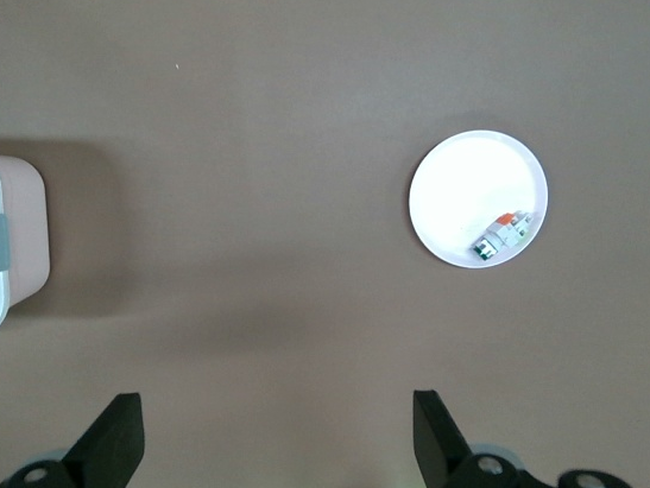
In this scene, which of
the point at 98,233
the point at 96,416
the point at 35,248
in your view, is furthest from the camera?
the point at 96,416

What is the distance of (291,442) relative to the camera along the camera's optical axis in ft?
2.275

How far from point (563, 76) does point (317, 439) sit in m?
0.616

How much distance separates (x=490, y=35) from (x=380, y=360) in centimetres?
46.9

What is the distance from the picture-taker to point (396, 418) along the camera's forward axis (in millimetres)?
687

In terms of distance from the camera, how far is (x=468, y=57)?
60.6cm

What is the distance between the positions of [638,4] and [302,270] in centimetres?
56.0

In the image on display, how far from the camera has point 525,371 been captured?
0.676 m

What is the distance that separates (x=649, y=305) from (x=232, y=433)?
62.9cm

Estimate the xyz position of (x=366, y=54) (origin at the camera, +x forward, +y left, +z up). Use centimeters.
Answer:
(60.5, -5.5, 25.2)

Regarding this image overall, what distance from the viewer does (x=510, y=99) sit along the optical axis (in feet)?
2.018

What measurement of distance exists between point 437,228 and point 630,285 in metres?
0.285

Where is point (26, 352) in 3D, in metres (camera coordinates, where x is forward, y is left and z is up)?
(0.669, 0.445, -0.162)

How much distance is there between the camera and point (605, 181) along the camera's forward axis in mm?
633

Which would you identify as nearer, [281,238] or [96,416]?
[281,238]

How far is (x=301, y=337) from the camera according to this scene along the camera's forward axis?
0.667 m

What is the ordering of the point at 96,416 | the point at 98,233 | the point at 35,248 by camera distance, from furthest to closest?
the point at 96,416, the point at 98,233, the point at 35,248

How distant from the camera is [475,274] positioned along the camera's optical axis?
0.653 m

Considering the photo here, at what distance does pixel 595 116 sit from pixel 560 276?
0.722 ft

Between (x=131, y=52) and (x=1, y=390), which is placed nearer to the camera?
(x=131, y=52)

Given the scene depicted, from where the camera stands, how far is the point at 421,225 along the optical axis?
632 mm

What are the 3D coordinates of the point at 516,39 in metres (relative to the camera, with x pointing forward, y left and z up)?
(0.603, -0.251, 0.269)
